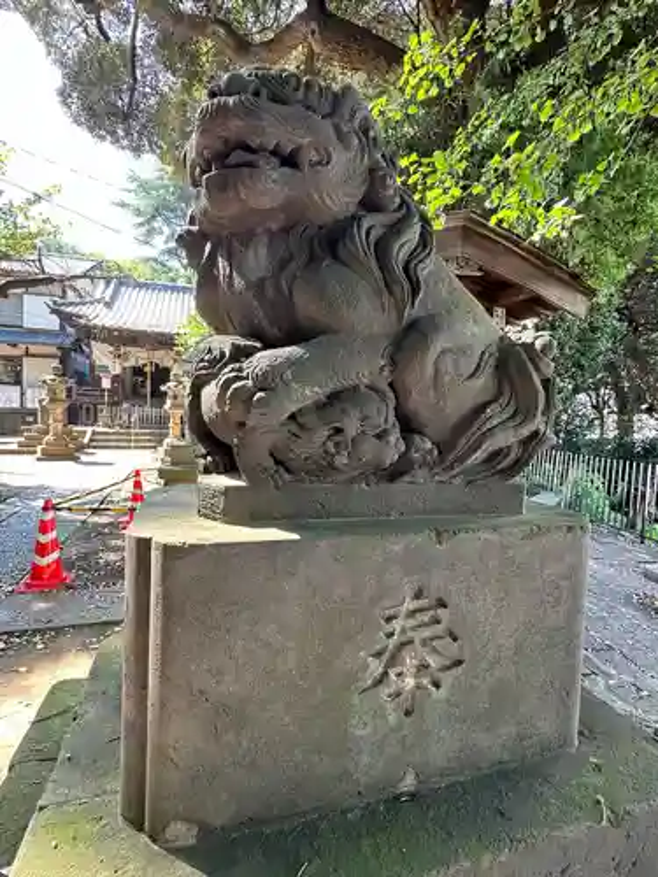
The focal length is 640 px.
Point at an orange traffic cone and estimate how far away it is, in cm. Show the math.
Pixel: (46, 556)
Opposite edges: (42, 590), (51, 500)
Span in the image = √((51 - 42)² + (590 - 500)²) = 90 px
True span ≈ 61.2 cm
Distance from the camera = focal length · true span / span in the image = 640 · 61.2 / 90 = 435.2 cm
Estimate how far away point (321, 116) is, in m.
1.695
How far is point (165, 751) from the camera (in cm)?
154.4
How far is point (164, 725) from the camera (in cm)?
154.4
